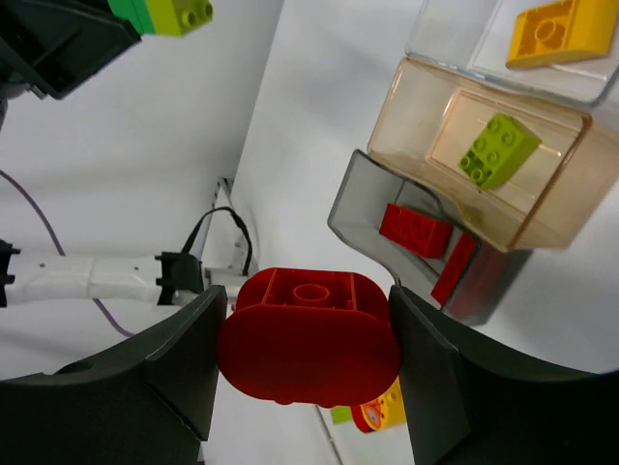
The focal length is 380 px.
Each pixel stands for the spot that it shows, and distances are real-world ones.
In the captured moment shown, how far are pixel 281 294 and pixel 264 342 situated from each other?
2.4cm

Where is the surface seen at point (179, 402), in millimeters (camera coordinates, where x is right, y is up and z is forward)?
(-33, -39, 90)

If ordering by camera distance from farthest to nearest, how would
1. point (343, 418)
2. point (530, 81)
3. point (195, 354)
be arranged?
point (343, 418), point (530, 81), point (195, 354)

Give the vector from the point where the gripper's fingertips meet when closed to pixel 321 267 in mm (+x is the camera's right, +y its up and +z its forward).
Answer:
(9, -19, 354)

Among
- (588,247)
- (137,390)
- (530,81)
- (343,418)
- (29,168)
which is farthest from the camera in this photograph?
(29,168)

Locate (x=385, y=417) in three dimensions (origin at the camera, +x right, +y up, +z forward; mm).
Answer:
(61, -160, 336)

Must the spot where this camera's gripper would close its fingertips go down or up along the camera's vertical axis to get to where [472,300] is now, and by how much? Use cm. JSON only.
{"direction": "down", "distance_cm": 2.2}

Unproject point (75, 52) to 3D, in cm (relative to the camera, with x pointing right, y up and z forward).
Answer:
(-15.5, 11.9, 24.3)

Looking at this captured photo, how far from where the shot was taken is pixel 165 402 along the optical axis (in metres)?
0.08

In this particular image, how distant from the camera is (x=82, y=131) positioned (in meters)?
0.76

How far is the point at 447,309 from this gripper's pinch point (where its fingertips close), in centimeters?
13.7

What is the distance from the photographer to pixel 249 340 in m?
0.12

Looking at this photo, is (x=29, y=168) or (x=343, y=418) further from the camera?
(x=29, y=168)

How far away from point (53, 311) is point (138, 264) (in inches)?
24.26

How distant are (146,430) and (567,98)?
0.30 meters

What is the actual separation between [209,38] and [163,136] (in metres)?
0.23

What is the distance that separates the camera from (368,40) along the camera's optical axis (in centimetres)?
44.5

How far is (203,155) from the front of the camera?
89.0 centimetres

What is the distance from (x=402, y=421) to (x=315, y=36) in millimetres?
520

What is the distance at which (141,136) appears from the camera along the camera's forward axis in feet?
2.66

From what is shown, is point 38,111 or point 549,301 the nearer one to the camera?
point 549,301

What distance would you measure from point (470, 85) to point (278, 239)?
0.39m

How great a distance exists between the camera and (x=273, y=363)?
0.12m

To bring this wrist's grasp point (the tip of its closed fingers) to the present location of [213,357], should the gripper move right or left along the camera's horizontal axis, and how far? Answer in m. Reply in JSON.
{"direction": "left", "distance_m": 0.030}

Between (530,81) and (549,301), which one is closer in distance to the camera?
(549,301)

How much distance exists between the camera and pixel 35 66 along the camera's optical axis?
24.5 cm

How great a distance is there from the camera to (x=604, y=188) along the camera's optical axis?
0.723ft
